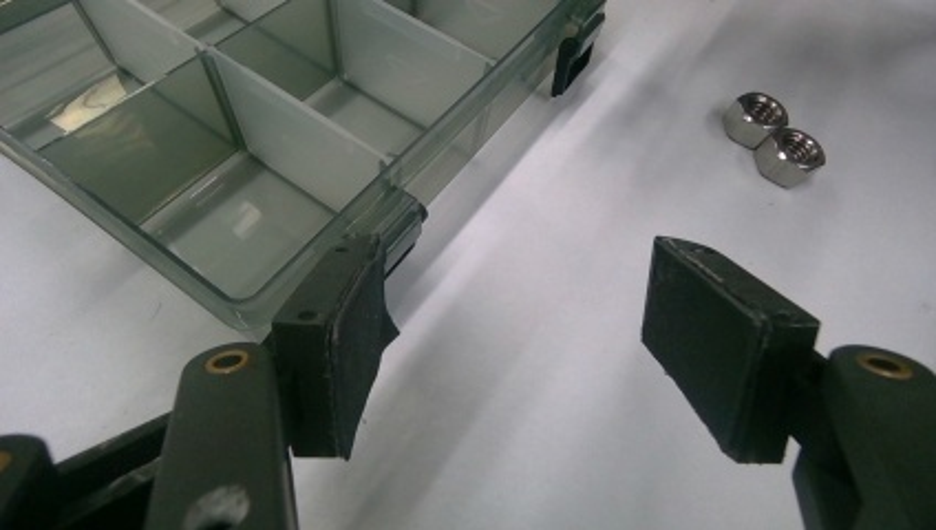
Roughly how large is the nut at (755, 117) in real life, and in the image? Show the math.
Real span ≈ 2.2 cm
Edge pixels: (734, 140), (774, 99)
Span in pixels = √((774 - 734)² + (140 - 99)²) = 57 px
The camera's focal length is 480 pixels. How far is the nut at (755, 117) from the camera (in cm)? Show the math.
Distance from the camera = focal length × real span / span in pixels = 480 × 2.2 / 57 = 18.5 cm
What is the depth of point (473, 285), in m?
0.15
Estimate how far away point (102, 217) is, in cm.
10.5
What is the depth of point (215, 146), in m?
0.15
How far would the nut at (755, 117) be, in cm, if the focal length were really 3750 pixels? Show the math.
Distance from the camera = focal length × real span / span in pixels = 3750 × 2.2 / 57 = 144.7 cm
